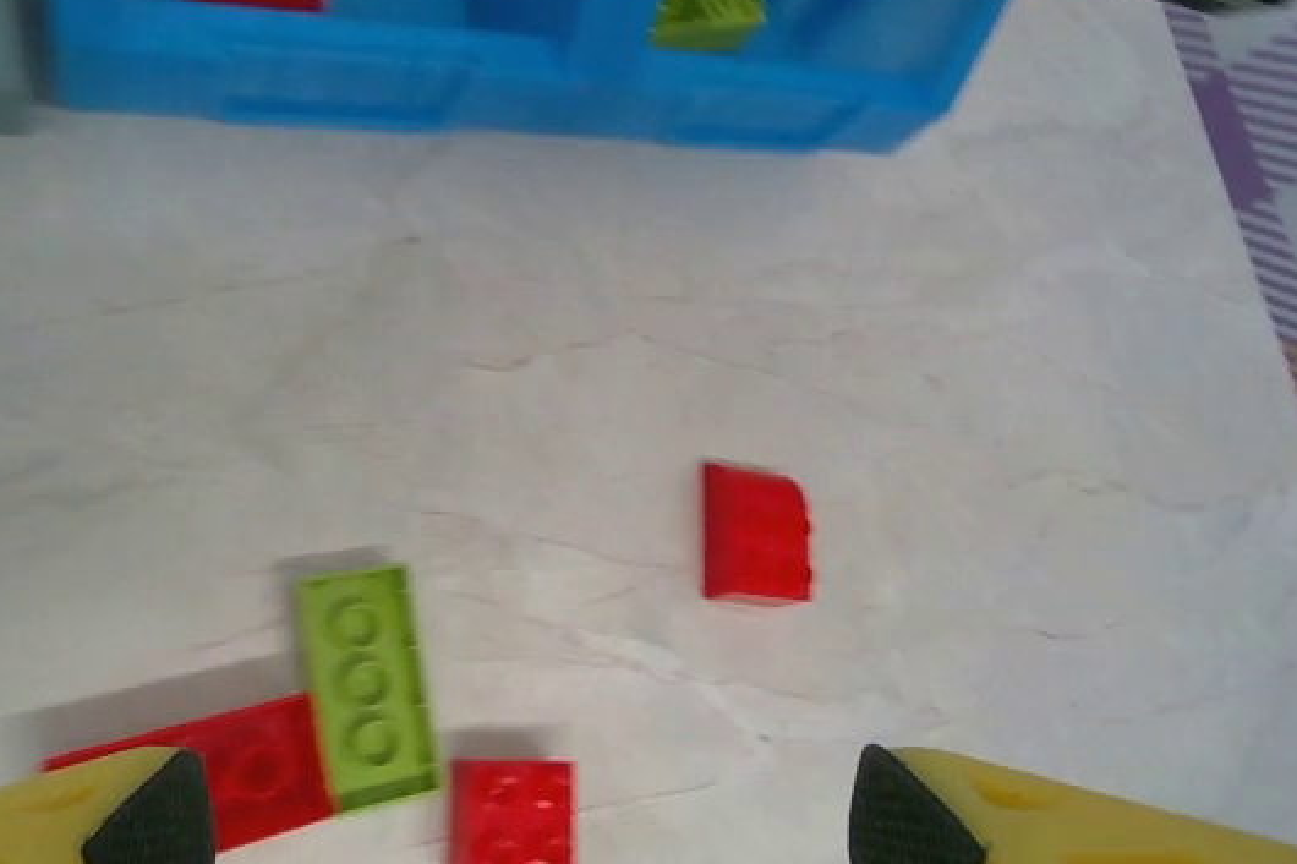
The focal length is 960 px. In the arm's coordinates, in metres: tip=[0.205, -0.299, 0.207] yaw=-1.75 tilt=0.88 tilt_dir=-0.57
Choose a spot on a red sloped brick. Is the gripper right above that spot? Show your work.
Red sloped brick: pixel (754, 532)
Going straight down, the gripper lands at: (244, 786)
Error right in the picture ≈ 0.159 m
Error up in the picture ≈ 0.078 m
Picture right, in the arm's axes = (cos(yaw), sin(yaw)) = (cos(-1.75), sin(-1.75)) = (-0.178, -0.984)
Picture up, in the arm's axes = (-sin(yaw), cos(yaw)) = (0.984, -0.178)
Move = error right * picture right + error up * picture up = 0.159 * (-0.178, -0.984) + 0.078 * (0.984, -0.178) = (0.048, -0.170) m
Goal = tip + move = (0.205, -0.299) + (0.048, -0.170) = (0.253, -0.469) m
Distance to move = sqrt(0.048^2 + (-0.170)^2) = 0.177 m
Lined up (within 0.02 m)? 0.177 >= 0.02, so no
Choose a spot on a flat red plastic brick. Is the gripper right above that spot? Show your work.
Flat red plastic brick: pixel (233, 764)
Going straight down, the gripper lands at: (244, 786)
Error right in the picture ≈ -0.003 m
Error up in the picture ≈ 0.005 m
Picture right, in the arm's axes = (cos(yaw), sin(yaw)) = (cos(-1.75), sin(-1.75)) = (-0.178, -0.984)
Picture up, in the arm's axes = (-sin(yaw), cos(yaw)) = (0.984, -0.178)
Move = error right * picture right + error up * picture up = -0.003 * (-0.178, -0.984) + 0.005 * (0.984, -0.178) = (0.005, 0.002) m
Goal = tip + move = (0.205, -0.299) + (0.005, 0.002) = (0.210, -0.297) m
Distance to move = sqrt(0.005^2 + 0.002^2) = 0.005 m
Lined up (within 0.02 m)? 0.005 < 0.02, so yes
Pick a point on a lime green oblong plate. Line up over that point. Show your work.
Lime green oblong plate: pixel (365, 679)
Going straight down, the gripper lands at: (244, 786)
Error right in the picture ≈ 0.033 m
Error up in the picture ≈ 0.027 m
Picture right, in the arm's axes = (cos(yaw), sin(yaw)) = (cos(-1.75), sin(-1.75)) = (-0.178, -0.984)
Picture up, in the arm's axes = (-sin(yaw), cos(yaw)) = (0.984, -0.178)
Move = error right * picture right + error up * picture up = 0.033 * (-0.178, -0.984) + 0.027 * (0.984, -0.178) = (0.021, -0.037) m
Goal = tip + move = (0.205, -0.299) + (0.021, -0.037) = (0.226, -0.336) m
Distance to move = sqrt(0.021^2 + (-0.037)^2) = 0.043 m
Lined up before moving (within 0.02 m)? 0.043 >= 0.02, so no
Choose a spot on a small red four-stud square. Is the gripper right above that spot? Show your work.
Small red four-stud square: pixel (510, 818)
Going straight down, the gripper lands at: (244, 786)
Error right in the picture ≈ 0.073 m
Error up in the picture ≈ -0.009 m
Picture right, in the arm's axes = (cos(yaw), sin(yaw)) = (cos(-1.75), sin(-1.75)) = (-0.178, -0.984)
Picture up, in the arm's axes = (-sin(yaw), cos(yaw)) = (0.984, -0.178)
Move = error right * picture right + error up * picture up = 0.073 * (-0.178, -0.984) + (-0.009) * (0.984, -0.178) = (-0.022, -0.070) m
Goal = tip + move = (0.205, -0.299) + (-0.022, -0.070) = (0.183, -0.369) m
Distance to move = sqrt((-0.022)^2 + (-0.070)^2) = 0.073 m
Lined up (within 0.02 m)? 0.073 >= 0.02, so no
